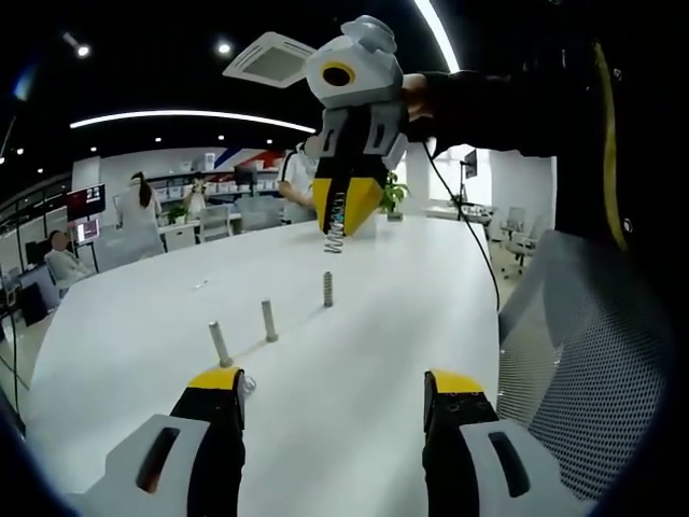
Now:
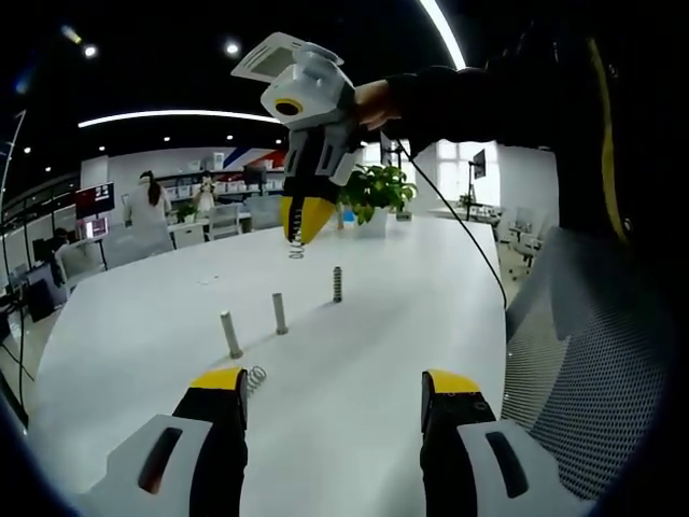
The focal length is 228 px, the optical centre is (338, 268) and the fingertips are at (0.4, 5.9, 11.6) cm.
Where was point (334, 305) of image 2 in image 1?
[325, 310]
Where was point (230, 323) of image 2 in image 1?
[219, 332]
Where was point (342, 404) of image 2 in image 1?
[335, 412]
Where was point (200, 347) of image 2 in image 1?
[190, 356]
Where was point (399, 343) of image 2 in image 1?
[393, 348]
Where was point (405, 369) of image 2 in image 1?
[400, 375]
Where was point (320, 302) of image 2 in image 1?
[310, 307]
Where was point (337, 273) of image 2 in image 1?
[327, 278]
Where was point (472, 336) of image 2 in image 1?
[465, 339]
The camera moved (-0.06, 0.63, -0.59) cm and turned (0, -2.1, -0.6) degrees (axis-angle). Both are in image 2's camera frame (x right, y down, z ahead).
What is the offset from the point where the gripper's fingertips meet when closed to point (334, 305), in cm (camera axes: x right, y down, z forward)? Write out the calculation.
In image 1: (325, 310)
Lens distortion: small
Without the rotation = (325, 310) rotated by (0, 2.1, 0.6) degrees = (333, 310)
Parallax in y = 310 − 305 = 5 px, too small to triangulate
Estimated depth ≈ 36.8 cm
Right of the camera = (x − centre x) × depth / focal length = (334 − 338) × 36.8 / 228 = -0.6 cm
Down from the camera = (y − centre y) × depth / focal length = (305 − 268) × 36.8 / 228 = 6.0 cm
Offset = (right, down, depth) − fingertips = (-0.6, 6.0, 36.8) − (0.4, 5.9, 11.6) = (-1.0, 0.1, 25.2) cm
Between the fingers? no
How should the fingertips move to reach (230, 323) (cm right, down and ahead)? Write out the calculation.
In image 1: (219, 332)
Lens distortion: too large to triangulate
Estimated depth ≈ 22.6 cm
Right of the camera ≈ -11.8 cm
Down from the camera ≈ 6.1 cm
Offset = (right, down, depth) − fingertips = (-11.8, 6.1, 22.6) − (0.4, 5.9, 11.6) = (-12.2, 0.2, 11.0) cm
Between the fingers? no
